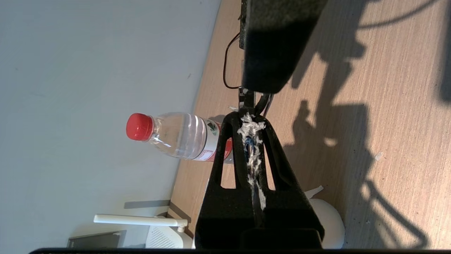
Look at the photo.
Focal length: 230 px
<question>would the red cap be more than 0.02 m across</question>
<answer>Yes</answer>
<question>Which one is less deep in the scene, the red cap or the white router?</question>
<answer>The red cap is closer.</answer>
